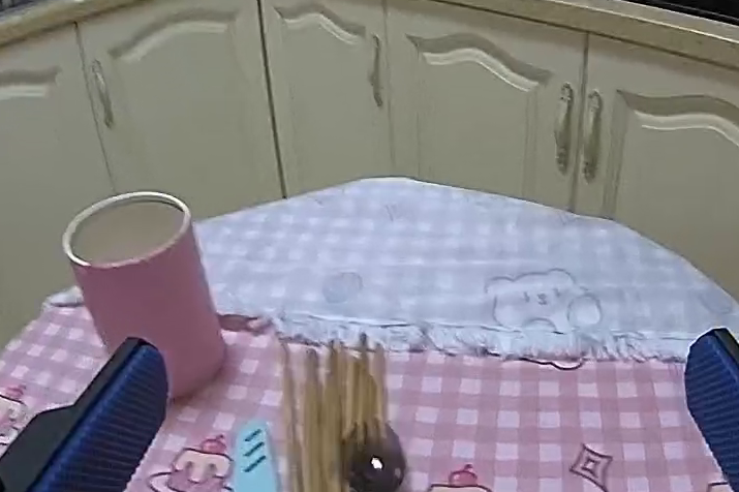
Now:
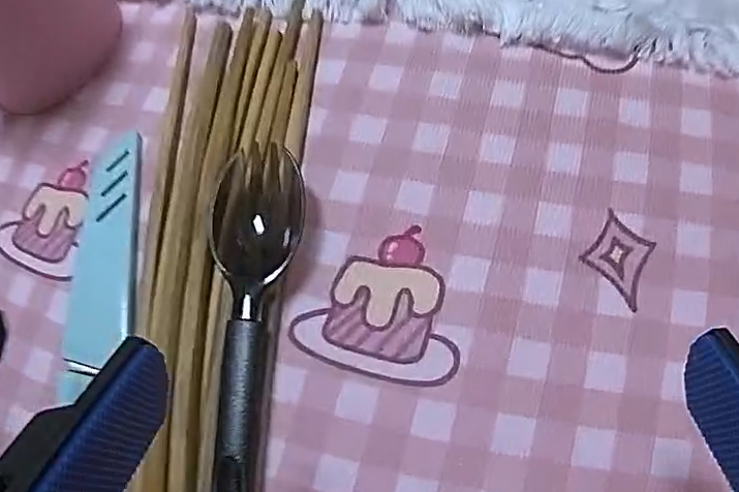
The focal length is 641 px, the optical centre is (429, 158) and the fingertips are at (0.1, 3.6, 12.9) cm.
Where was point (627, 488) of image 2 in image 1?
out of view
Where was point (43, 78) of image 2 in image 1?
[181, 375]
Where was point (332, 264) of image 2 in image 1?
[421, 489]
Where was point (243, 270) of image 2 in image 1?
[370, 491]
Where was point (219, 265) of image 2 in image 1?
out of view
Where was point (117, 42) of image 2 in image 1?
[226, 358]
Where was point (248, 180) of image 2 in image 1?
[362, 441]
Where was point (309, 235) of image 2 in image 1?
[404, 473]
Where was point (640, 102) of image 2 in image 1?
[590, 384]
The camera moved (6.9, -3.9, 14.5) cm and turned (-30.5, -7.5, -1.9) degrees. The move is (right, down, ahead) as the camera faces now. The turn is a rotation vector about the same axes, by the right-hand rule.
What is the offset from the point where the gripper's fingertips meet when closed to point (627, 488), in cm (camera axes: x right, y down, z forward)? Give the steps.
In image 1: out of view, so can't triangulate
Estimated depth ≈ 16.1 cm
Right of the camera ≈ 5.8 cm
Down from the camera ≈ 9.6 cm
From the fingertips = (right, down, depth) − fingertips = (5.8, 9.6, 16.1) − (0.1, 3.6, 12.9) = (5.7, 6.0, 3.2) cm
Between the fingers? no
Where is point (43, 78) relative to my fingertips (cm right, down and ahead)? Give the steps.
In image 1: (181, 375)
Lens distortion: too large to triangulate
Estimated depth ≈ 24.9 cm
Right of the camera ≈ -17.3 cm
Down from the camera ≈ -3.6 cm
From the fingertips = (right, down, depth) − fingertips = (-17.3, -3.6, 24.9) − (0.1, 3.6, 12.9) = (-17.4, -7.2, 12.0) cm
Between the fingers? no
